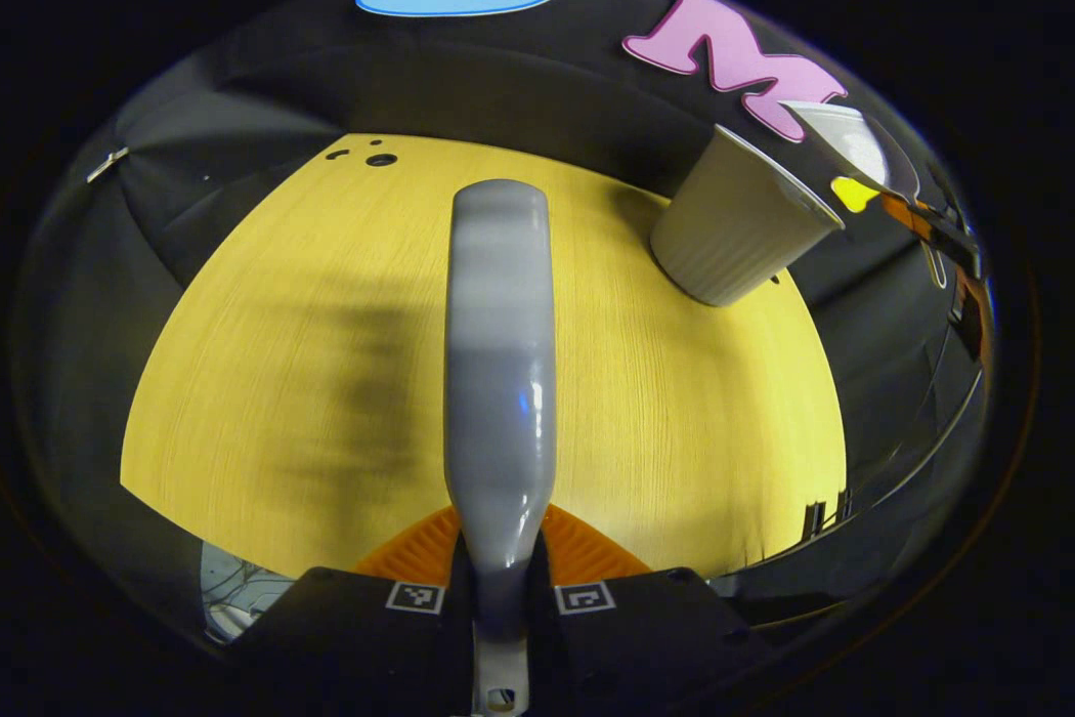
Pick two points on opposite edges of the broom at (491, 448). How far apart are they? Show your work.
Real size: about 3.6 cm
Endpoints: (444, 448), (555, 448)
Size in the image = 555 - 444 = 111 px
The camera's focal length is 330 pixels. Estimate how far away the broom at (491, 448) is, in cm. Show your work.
Depth = focal length * real size / size in the image = 330 * 3.6 / 111 = 10.7 cm
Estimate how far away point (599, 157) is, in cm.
43.4
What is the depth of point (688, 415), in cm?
29.8
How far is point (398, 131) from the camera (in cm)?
42.1
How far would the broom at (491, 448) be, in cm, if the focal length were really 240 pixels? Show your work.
Depth = focal length * real size / size in the image = 240 * 3.6 / 111 = 7.8 cm
